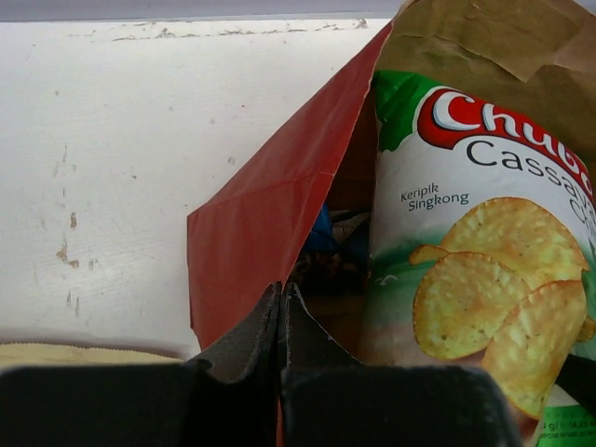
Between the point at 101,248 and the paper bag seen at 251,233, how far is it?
About 232 mm.
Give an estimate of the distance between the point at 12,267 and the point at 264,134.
About 270 mm.
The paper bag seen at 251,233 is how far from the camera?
About 186 mm.
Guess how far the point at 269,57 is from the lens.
About 408 mm.
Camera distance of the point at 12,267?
About 326 mm.
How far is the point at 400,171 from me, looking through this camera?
About 191 mm.
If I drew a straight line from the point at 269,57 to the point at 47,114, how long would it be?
About 233 mm.
